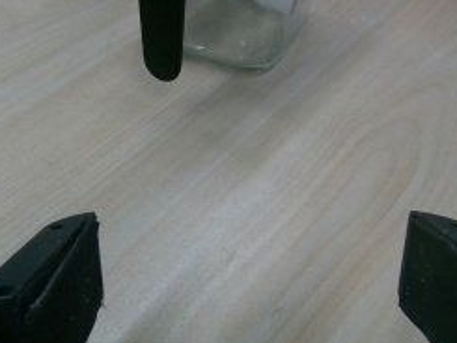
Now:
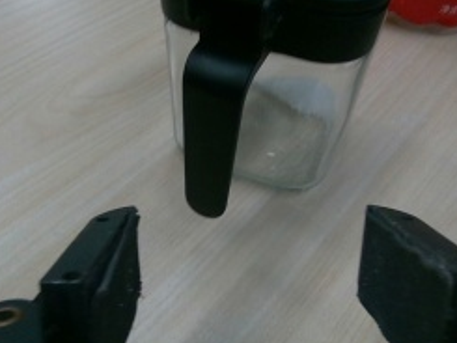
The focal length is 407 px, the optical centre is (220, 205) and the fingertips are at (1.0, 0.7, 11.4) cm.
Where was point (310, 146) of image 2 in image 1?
[269, 35]
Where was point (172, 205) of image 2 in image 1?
[136, 82]
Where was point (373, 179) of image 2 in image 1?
[328, 66]
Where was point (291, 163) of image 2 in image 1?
[252, 49]
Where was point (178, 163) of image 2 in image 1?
[140, 45]
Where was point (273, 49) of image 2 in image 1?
out of view
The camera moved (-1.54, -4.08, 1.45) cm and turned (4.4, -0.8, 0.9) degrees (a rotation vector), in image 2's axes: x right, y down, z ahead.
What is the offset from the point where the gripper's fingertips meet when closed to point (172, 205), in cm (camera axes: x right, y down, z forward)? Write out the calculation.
In image 1: (136, 82)
Lens distortion: small
Corrected for the turn = (136, 82) rotated by (-4.4, 0.8, -0.9) degrees = (142, 117)
Disparity in y = 117 − 205 = -88 px
Pixels from centre = 117 − 205 = -88 px
Depth = (focal length × move down − pixels from centre × move ahead) ÷ disparity = (407 × (-4.08) − (-88) × 1.45) ÷ (-88) = (-1660.56 − (-127.6)) ÷ (-88) = -1532.96 ÷ (-88) = 17.4 cm
Right of the camera = (x − centre x) × depth ÷ focal length = (172 − 220) × 17.4 ÷ 407 = -2.1 cm
Down from the camera = (y − centre y) × depth ÷ focal length = (205 − 205) × 17.4 ÷ 407 = 0.0 cm
Offset = (right, down, depth) − fingertips = (-2.1, 0.0, 17.4) − (1.0, 0.7, 11.4) = (-3.1, -0.7, 6.0) cm
Between the fingers? no
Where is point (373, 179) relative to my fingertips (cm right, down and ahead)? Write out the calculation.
In image 1: (328, 66)
Lens distortion: small
Corrected for the turn = (328, 66) rotated by (-4.4, 0.8, -0.9) degrees = (330, 98)
Disparity in y = 98 − 179 = -81 px
Pixels from centre = 98 − 205 = -107 px
Depth = (focal length × move down − pixels from centre × move ahead) ÷ disparity = (407 × (-4.08) − (-107) × 1.45) ÷ (-81) = (-1660.56 − (-155.15)) ÷ (-81) = -1505.41 ÷ (-81) = 18.6 cm
Right of the camera = (x − centre x) × depth ÷ focal length = (373 − 220) × 18.6 ÷ 407 = 7.0 cm
Down from the camera = (y − centre y) × depth ÷ focal length = (179 − 205) × 18.6 ÷ 407 = -1.2 cm
Offset = (right, down, depth) − fingertips = (7.0, -1.2, 18.6) − (1.0, 0.7, 11.4) = (6.0, -1.9, 7.2) cm
Between the fingers? no
